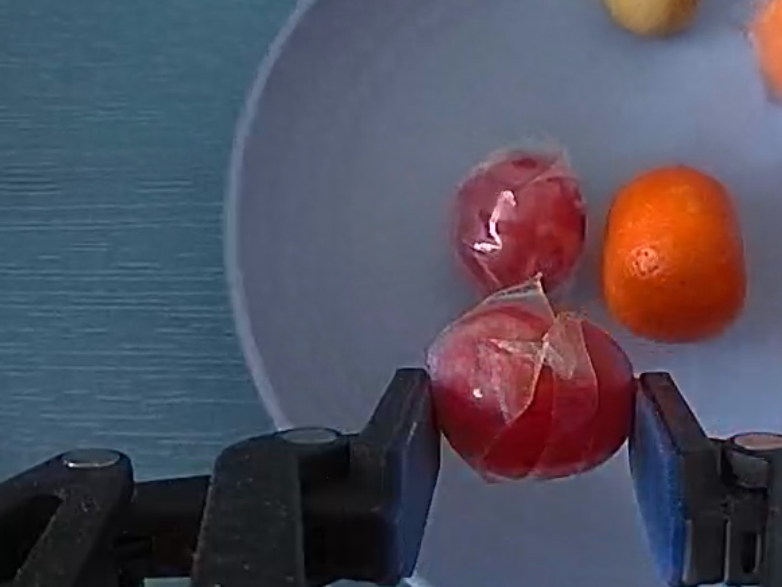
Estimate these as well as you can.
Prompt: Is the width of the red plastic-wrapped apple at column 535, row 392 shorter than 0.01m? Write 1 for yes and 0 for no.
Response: 0

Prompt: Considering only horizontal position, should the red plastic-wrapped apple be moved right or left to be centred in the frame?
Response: left

